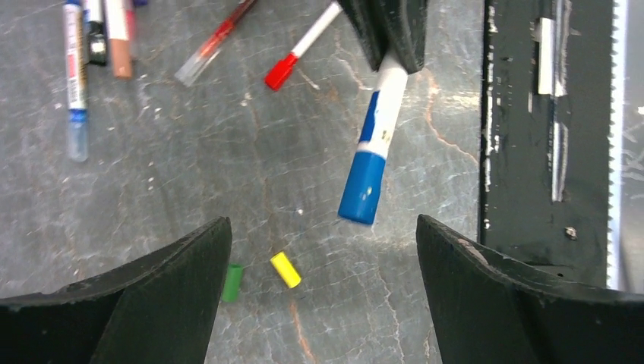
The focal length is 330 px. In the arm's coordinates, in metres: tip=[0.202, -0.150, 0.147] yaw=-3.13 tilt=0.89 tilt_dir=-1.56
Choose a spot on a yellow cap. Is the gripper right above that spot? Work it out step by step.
Yellow cap: at (285, 269)
Spot straight below the gripper: (324, 205)
Offset right in the image ≈ -0.033 m
Offset up in the image ≈ -0.055 m
Image right, in the arm's axes = (cos(yaw), sin(yaw)) = (cos(-3.13), sin(-3.13)) = (-1.000, -0.012)
Image up, in the arm's axes = (-sin(yaw), cos(yaw)) = (0.012, -1.000)
Move = offset right × image right + offset up × image up = -0.033 × (-1.000, -0.012) + (-0.055) × (0.012, -1.000) = (0.032, 0.055) m
New position = tip + move = (0.202, -0.150) + (0.032, 0.055) = (0.234, -0.095) m
Distance to move = √(0.032² + 0.055²) = 0.064 m
Lined up (within 0.02 m)? 0.064 ≥ 0.02, so no
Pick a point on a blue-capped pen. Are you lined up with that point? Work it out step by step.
Blue-capped pen: at (377, 144)
Spot straight below the gripper: (324, 205)
Offset right in the image ≈ 0.024 m
Offset up in the image ≈ 0.036 m
Image right, in the arm's axes = (cos(yaw), sin(yaw)) = (cos(-3.13), sin(-3.13)) = (-1.000, -0.012)
Image up, in the arm's axes = (-sin(yaw), cos(yaw)) = (0.012, -1.000)
Move = offset right × image right + offset up × image up = 0.024 × (-1.000, -0.012) + 0.036 × (0.012, -1.000) = (-0.024, -0.036) m
New position = tip + move = (0.202, -0.150) + (-0.024, -0.036) = (0.178, -0.186) m
Distance to move = √((-0.024)² + (-0.036)²) = 0.043 m
Lined up (within 0.02 m)? 0.043 ≥ 0.02, so no
